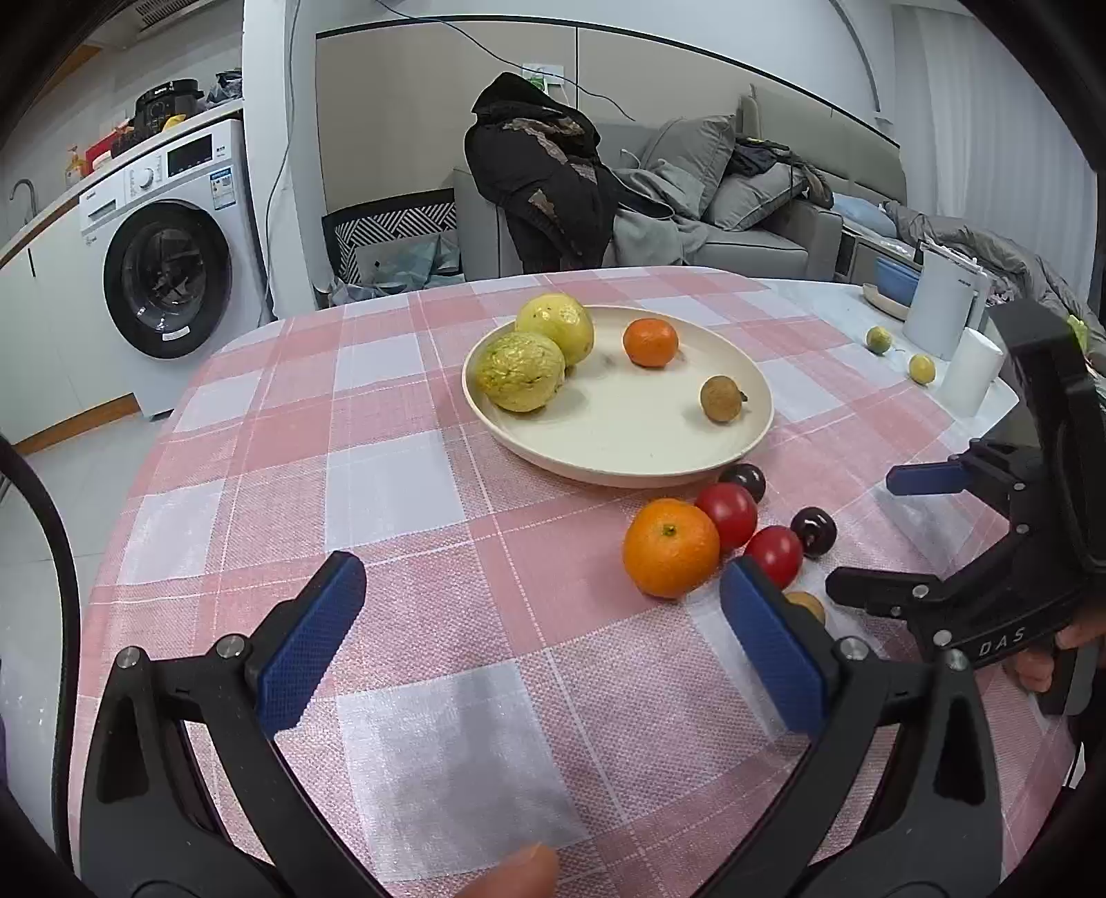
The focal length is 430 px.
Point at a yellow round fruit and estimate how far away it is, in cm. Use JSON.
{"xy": [554, 316], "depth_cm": 27.3}
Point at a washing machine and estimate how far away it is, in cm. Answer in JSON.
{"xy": [198, 300], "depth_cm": 90.9}
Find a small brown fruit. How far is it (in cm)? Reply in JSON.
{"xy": [719, 397], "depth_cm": 24.6}
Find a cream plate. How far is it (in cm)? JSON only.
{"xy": [620, 422], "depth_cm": 25.9}
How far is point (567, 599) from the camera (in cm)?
17.0
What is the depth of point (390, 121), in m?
1.24
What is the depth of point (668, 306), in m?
0.41
